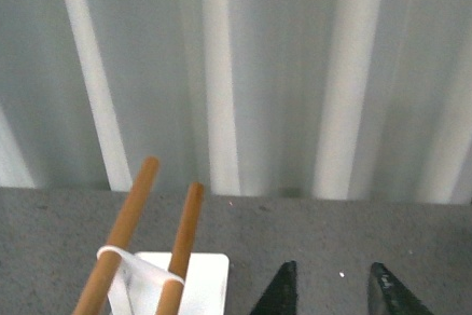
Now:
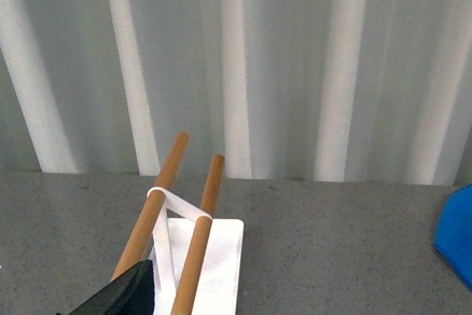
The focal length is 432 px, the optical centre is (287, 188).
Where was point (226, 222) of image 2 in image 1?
[208, 259]
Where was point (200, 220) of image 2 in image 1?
[168, 286]
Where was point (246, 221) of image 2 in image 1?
[232, 255]
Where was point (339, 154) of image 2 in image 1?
[343, 170]
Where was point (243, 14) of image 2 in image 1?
[227, 5]
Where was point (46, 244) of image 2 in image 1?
out of view
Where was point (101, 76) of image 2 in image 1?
[59, 75]
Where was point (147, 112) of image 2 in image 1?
[113, 121]
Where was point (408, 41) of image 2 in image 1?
[429, 38]
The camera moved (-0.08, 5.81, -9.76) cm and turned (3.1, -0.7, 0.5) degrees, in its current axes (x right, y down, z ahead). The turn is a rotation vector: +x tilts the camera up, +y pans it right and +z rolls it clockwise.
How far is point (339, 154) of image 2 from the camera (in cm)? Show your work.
In image 1: (343, 170)
Lens distortion: small
With the camera's turn undone = (343, 170) rotated by (-3.1, 0.7, -0.5) degrees = (348, 193)
Shift in y = 193 - 154 = 39 px
Pixels from centre = 193 - 188 = 5 px
Depth = (focal length · move down - pixels from centre · move ahead) / shift = (432 · 5.81 - 5 · (-9.76)) / 39 = (2509.92 - (-48.8)) / 39 = 2558.72 / 39 = 65.6 cm
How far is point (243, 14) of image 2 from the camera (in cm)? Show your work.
In image 1: (227, 5)
Lens distortion: small
With the camera's turn undone = (227, 5) rotated by (-3.1, 0.7, -0.5) degrees = (232, 33)
Shift in y = 33 - 14 = 19 px
Pixels from centre = 33 - 188 = -155 px
Depth = (focal length · move down - pixels from centre · move ahead) / shift = (432 · 5.81 - (-155) · (-9.76)) / 19 = (2509.92 - 1512.8) / 19 = 997.12 / 19 = 52.5 cm
